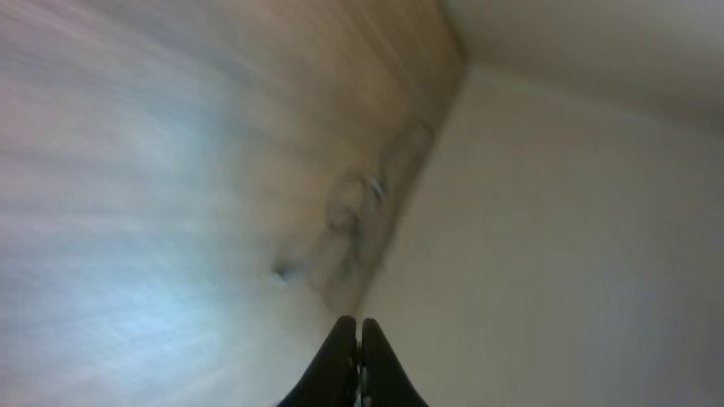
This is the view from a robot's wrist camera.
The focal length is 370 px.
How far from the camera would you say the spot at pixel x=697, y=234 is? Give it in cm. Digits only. 62.3
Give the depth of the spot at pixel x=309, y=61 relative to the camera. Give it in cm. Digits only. 38.2
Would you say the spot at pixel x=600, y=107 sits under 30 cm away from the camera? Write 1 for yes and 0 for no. 0
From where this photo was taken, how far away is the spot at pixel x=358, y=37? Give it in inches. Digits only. 16.9
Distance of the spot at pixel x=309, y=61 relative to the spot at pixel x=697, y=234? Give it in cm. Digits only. 70.4
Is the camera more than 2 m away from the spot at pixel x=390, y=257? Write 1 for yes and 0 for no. 0
